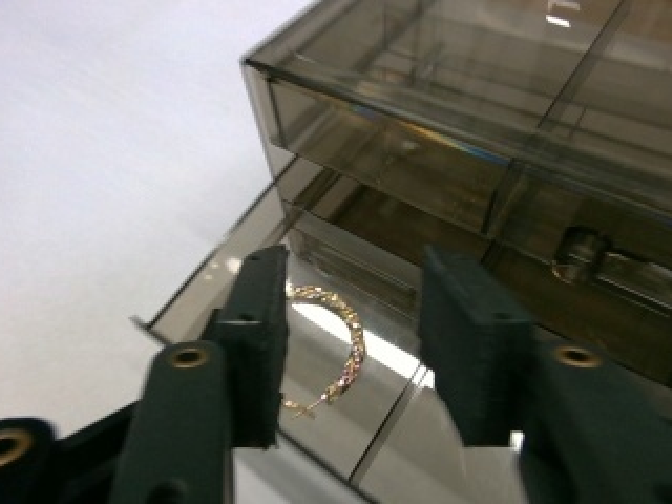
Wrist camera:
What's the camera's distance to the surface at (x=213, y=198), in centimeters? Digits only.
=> 24.7
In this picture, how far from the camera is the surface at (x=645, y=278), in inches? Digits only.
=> 4.0
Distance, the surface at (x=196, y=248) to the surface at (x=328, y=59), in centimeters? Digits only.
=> 12.0
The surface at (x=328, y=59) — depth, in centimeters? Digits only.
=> 15.0
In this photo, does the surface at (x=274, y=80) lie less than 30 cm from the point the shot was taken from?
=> Yep
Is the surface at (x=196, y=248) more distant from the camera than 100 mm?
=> Yep
